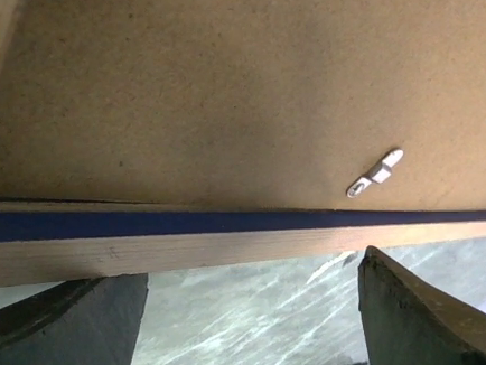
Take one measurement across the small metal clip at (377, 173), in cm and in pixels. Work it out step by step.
True size ≈ 2.4 cm
Endpoints: (350, 197), (402, 152)
Size in pixels = √((402 − 350)² + (197 − 152)²) = 69 px
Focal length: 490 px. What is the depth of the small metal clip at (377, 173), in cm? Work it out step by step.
Depth = focal length × true size / size in pixels = 490 × 2.4 / 69 = 17.0 cm
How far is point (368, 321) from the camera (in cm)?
12.8
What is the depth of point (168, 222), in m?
0.124
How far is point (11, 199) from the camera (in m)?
0.098
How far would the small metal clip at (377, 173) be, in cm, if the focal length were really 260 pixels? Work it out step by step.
Depth = focal length × true size / size in pixels = 260 × 2.4 / 69 = 9.0 cm
